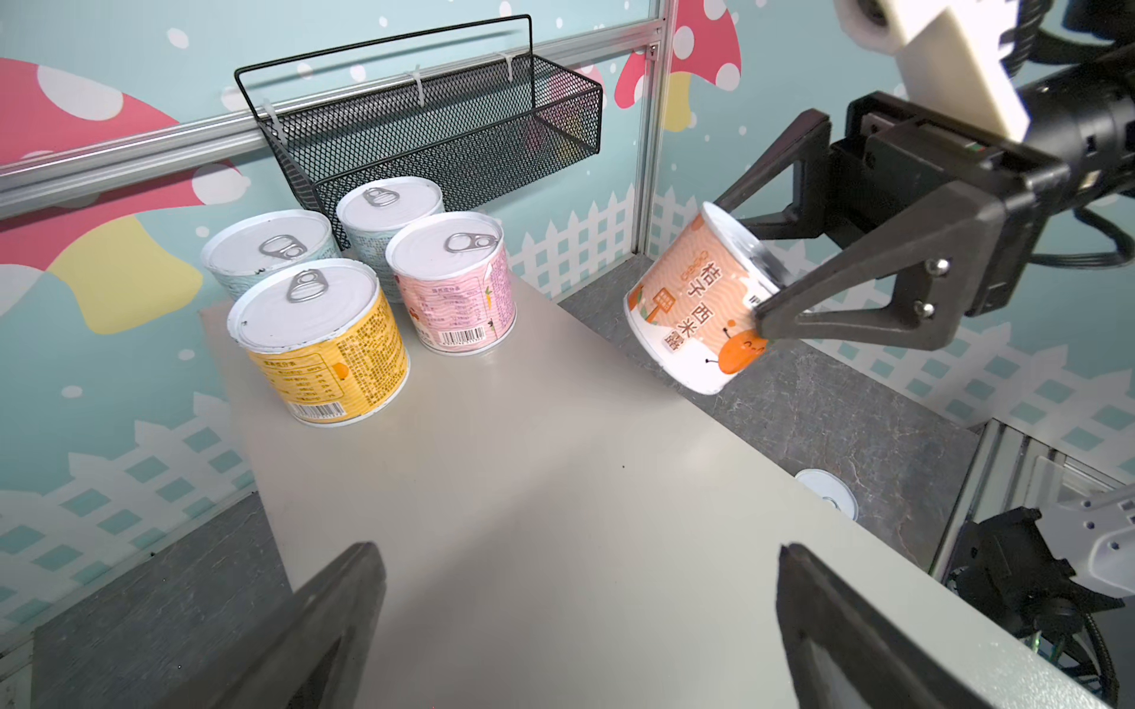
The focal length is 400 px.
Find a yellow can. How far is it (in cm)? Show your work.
Location: (313, 323)
Opposite edges: (286, 268), (357, 421)
Span in pixels = √((357 - 286)² + (421 - 268)²) = 169 px
True span ≈ 9.6 cm
Depth = focal length · true span / span in pixels = 400 · 9.6 / 169 = 22.7 cm
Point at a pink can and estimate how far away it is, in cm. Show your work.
Location: (447, 257)
Opposite edges: (438, 214), (466, 354)
Span in pixels = √((466 - 438)² + (354 - 214)²) = 143 px
True span ≈ 9.5 cm
Depth = focal length · true span / span in pixels = 400 · 9.5 / 143 = 26.6 cm
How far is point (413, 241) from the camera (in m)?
0.261
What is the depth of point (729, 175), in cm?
77.9
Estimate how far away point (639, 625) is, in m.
0.165
